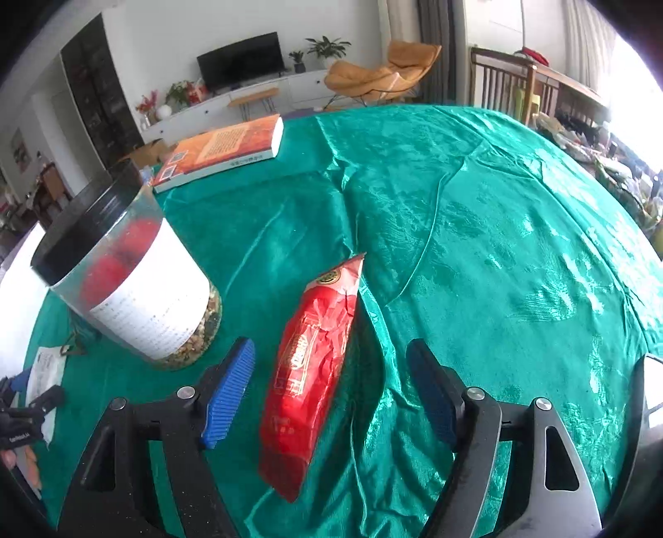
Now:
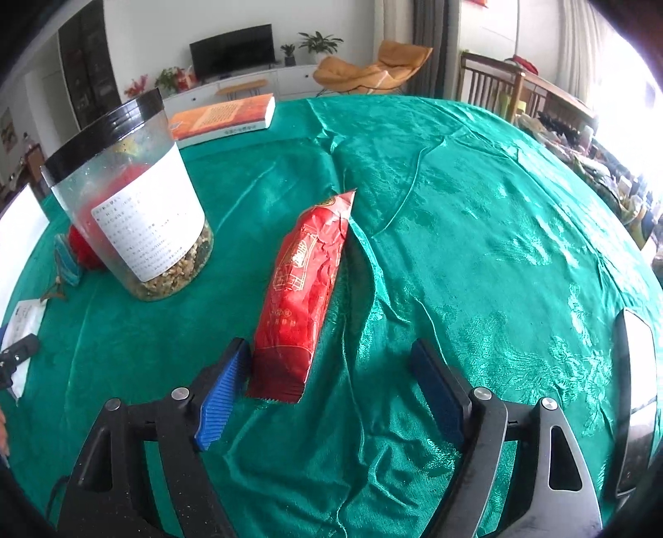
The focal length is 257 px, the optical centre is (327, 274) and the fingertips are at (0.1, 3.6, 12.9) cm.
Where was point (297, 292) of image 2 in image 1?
[296, 398]
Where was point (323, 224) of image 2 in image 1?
[327, 308]
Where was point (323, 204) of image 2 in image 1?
[327, 279]
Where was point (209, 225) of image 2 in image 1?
[216, 290]
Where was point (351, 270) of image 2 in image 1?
[363, 350]
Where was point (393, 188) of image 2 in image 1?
[410, 237]
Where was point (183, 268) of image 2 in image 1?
[193, 344]
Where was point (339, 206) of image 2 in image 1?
[345, 281]
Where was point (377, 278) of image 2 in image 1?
[387, 364]
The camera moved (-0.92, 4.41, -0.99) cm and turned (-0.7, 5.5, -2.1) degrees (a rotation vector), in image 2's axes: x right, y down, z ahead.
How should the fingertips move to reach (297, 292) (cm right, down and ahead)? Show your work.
In image 1: (296, 398)
Lens distortion: too large to triangulate
Depth by eye ~ 10.9 cm
Right of the camera = (x - centre x) * depth / focal length = (297 - 327) * 10.9 / 257 = -1.3 cm
Down from the camera = (y - centre y) * depth / focal length = (292 - 274) * 10.9 / 257 = 0.8 cm
Offset = (right, down, depth) - fingertips = (-1.3, 0.8, 10.9) - (0.1, 3.6, 12.9) = (-1.4, -2.8, -2.0) cm
Between the fingers? no
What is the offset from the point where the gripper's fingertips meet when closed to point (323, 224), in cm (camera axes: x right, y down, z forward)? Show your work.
In image 1: (327, 308)
Lens distortion: small
With the camera's turn undone = (327, 308) rotated by (0.7, -5.5, 2.1) degrees = (301, 304)
Disparity in y = 304 - 224 = 80 px
Pixels from centre = 304 - 274 = 30 px
Depth = (focal length * move down - pixels from centre * move ahead) / disparity = (257 * 4.41 - 30 * (-0.99)) / 80 = (1133.37 - (-29.7)) / 80 = 1163.07 / 80 = 14.5 cm
Right of the camera = (x - centre x) * depth / focal length = (323 - 327) * 14.5 / 257 = -0.2 cm
Down from the camera = (y - centre y) * depth / focal length = (224 - 274) * 14.5 / 257 = -2.8 cm
Offset = (right, down, depth) - fingertips = (-0.2, -2.8, 14.5) - (0.1, 3.6, 12.9) = (-0.3, -6.4, 1.6) cm
Between the fingers? no
